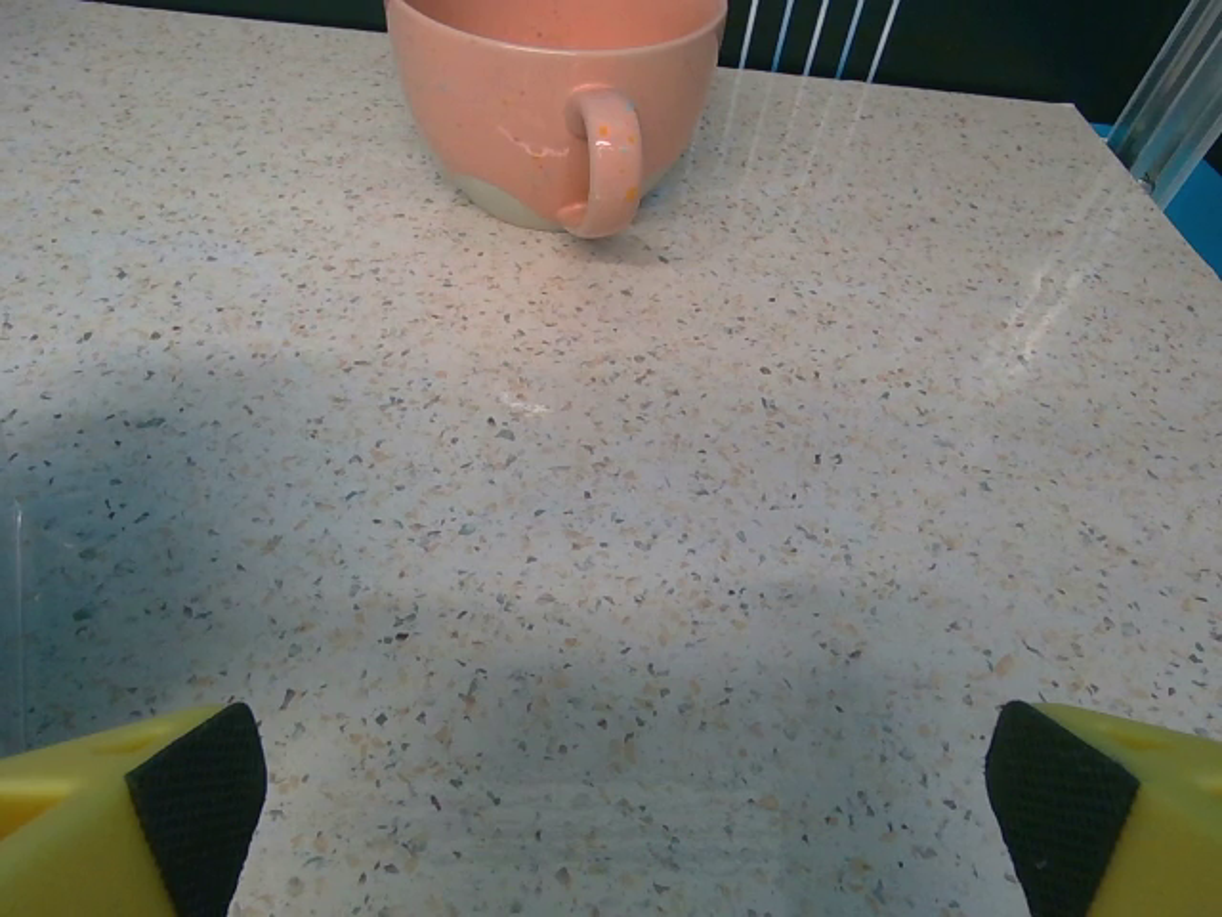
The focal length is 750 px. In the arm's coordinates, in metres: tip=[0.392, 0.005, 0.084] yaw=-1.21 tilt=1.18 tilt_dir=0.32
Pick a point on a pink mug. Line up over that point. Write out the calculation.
Pink mug: at (558, 106)
Spot straight below the gripper: (583, 884)
Gap right in the picture ≈ -0.018 m
Gap up in the picture ≈ 0.195 m
Picture right, in the arm's axes = (cos(yaw), sin(yaw)) = (cos(-1.21), sin(-1.21)) = (0.353, -0.936)
Picture up, in the arm's axes = (-sin(yaw), cos(yaw)) = (0.936, 0.353)
Move = gap right · picture right + gap up · picture up = -0.018 · (0.353, -0.936) + 0.195 · (0.936, 0.353) = (0.176, 0.086) m
New position = tip + move = (0.392, 0.005) + (0.176, 0.086) = (0.568, 0.091) m
Distance to move = √(0.176² + 0.086²) = 0.196 m
Already lined up (within 0.02 m)? 0.196 ≥ 0.02, so no
